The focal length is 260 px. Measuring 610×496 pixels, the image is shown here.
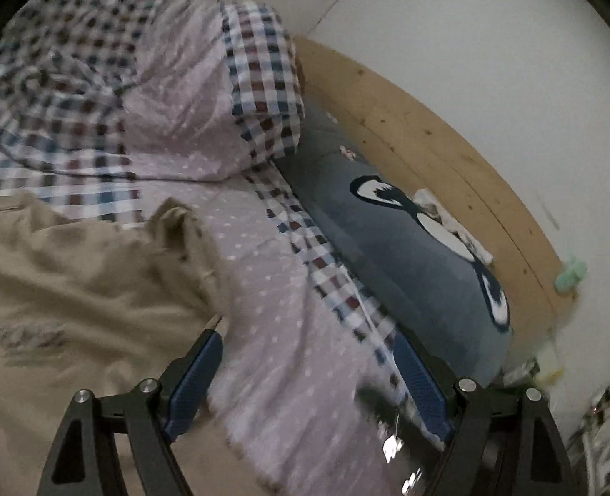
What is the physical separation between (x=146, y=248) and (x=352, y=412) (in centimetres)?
29.9

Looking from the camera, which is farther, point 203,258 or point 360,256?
point 360,256

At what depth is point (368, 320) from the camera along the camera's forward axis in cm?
40.2

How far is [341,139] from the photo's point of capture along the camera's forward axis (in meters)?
0.703

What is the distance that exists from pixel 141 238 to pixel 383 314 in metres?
0.397

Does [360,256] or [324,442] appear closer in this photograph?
[324,442]

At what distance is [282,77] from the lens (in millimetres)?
440

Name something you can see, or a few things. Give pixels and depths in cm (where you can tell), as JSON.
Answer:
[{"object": "wooden headboard", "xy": [435, 141], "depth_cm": 65.2}, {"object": "checked quilt", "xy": [81, 87]}, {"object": "beige garment", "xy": [81, 276]}, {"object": "grey-blue pillow", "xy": [410, 259], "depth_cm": 43.0}, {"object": "pink dotted bed sheet", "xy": [277, 276], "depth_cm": 37.6}]

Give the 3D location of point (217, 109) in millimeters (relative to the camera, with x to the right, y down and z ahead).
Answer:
(-159, -257, 406)

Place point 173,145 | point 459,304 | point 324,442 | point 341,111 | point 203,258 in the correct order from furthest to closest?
point 341,111
point 173,145
point 459,304
point 203,258
point 324,442

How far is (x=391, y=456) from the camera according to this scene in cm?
22.8

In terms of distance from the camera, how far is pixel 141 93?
1.172 feet

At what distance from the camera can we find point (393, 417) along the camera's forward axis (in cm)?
27.6

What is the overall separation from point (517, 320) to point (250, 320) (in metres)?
0.714

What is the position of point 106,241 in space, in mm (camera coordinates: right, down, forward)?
(-214, -11, 216)

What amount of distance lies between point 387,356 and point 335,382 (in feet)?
0.387

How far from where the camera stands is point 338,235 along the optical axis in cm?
51.3

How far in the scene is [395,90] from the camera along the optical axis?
70.5cm
